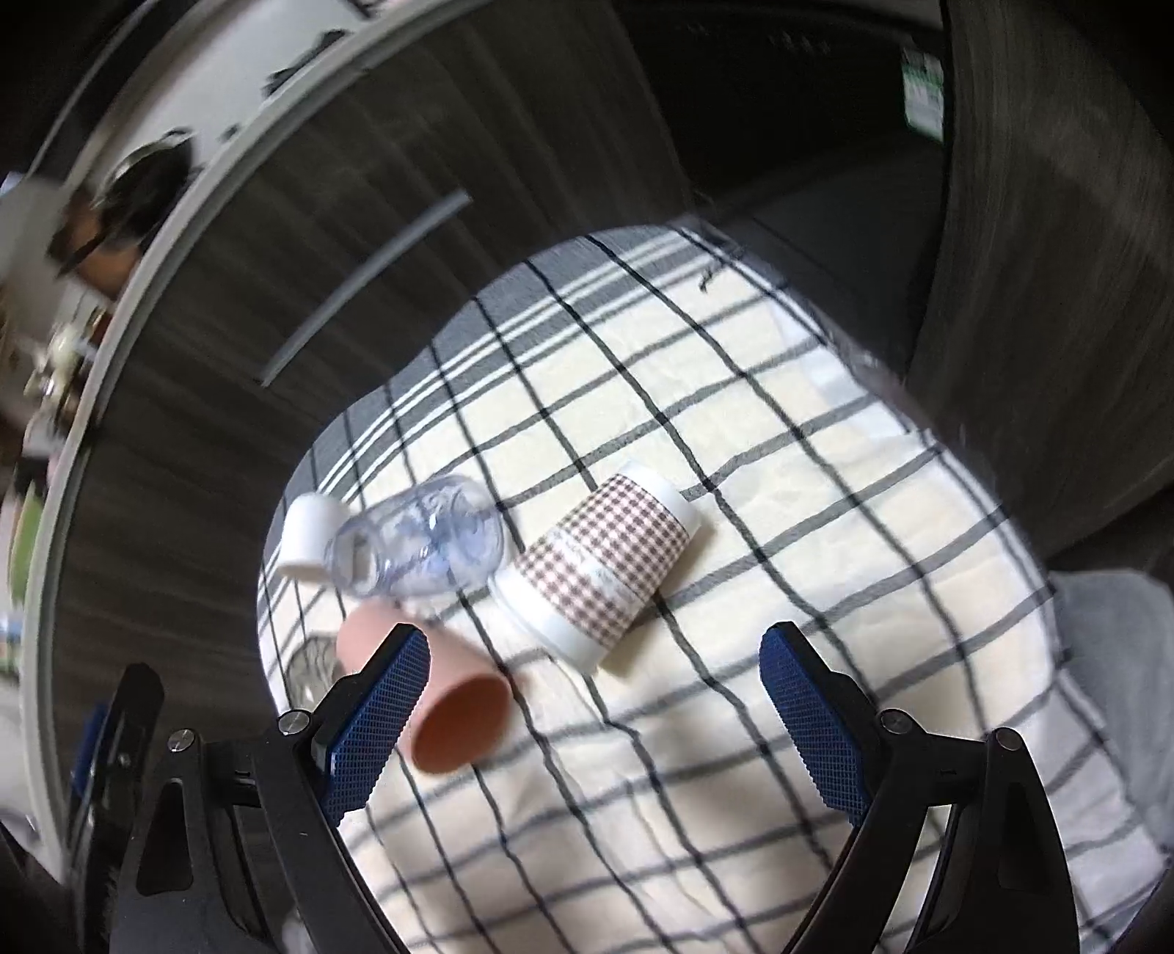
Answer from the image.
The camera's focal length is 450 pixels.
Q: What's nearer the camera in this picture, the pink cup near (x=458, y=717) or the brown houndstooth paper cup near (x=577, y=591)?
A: brown houndstooth paper cup
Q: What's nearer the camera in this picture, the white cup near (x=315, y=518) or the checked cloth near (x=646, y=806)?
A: checked cloth
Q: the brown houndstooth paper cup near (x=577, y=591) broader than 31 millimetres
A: yes
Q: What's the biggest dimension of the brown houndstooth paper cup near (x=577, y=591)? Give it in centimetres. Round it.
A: 9
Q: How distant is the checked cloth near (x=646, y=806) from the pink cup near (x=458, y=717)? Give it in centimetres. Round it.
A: 12
